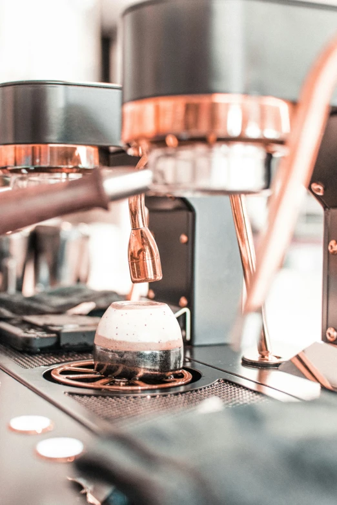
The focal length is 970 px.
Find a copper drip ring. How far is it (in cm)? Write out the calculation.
Location: (206, 119)
Opposite edges: (123, 122), (291, 117)
Size in the image = √((291 - 123)² + (122 - 117)²) = 168 px
Physical size ≈ 10.2 cm
Distance = focal length · physical size / size in the image = 970 · 10.2 / 168 = 58.9 cm
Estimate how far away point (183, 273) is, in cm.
109.4
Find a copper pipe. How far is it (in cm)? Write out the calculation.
Location: (248, 260)
Opposite edges: (235, 195), (266, 358)
Size in the image = √((266 - 235)² + (358 - 195)²) = 166 px
Physical size ≈ 16.1 cm
Distance = focal length · physical size / size in the image = 970 · 16.1 / 166 = 94.1 cm
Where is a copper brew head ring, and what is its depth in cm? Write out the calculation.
Location: (108, 381)
Opposite edges: (51, 373), (188, 382)
Size in the image = √((188 - 51)² + (382 - 373)²) = 137 px
Physical size ≈ 12.4 cm
Distance = focal length · physical size / size in the image = 970 · 12.4 / 137 = 87.8 cm
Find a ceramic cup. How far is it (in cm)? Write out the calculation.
Location: (138, 341)
Opposite edges: (94, 341), (182, 341)
Size in the image = 182 - 94 = 88 px
Physical size ≈ 7.7 cm
Distance = focal length · physical size / size in the image = 970 · 7.7 / 88 = 84.9 cm
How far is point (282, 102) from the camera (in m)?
0.595
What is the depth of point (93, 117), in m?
0.887
